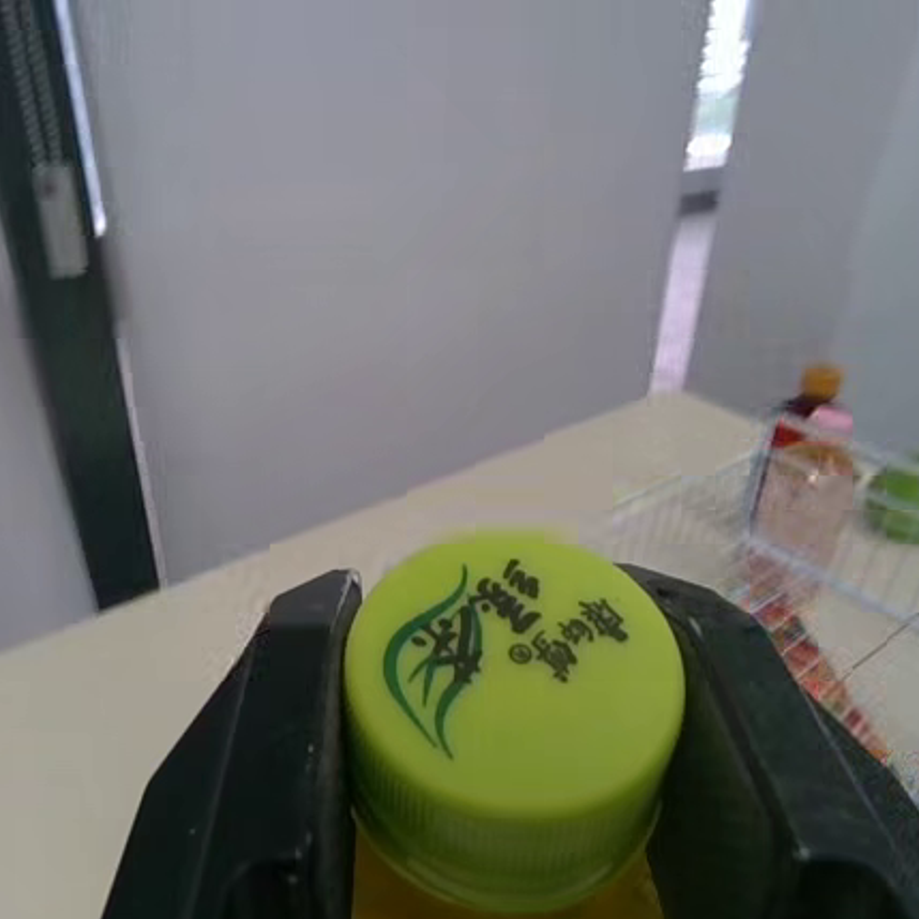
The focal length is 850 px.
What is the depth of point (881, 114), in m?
0.86
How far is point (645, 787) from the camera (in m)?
0.07
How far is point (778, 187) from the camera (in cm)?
94.0
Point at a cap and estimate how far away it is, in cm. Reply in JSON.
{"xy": [515, 671], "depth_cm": 7.4}
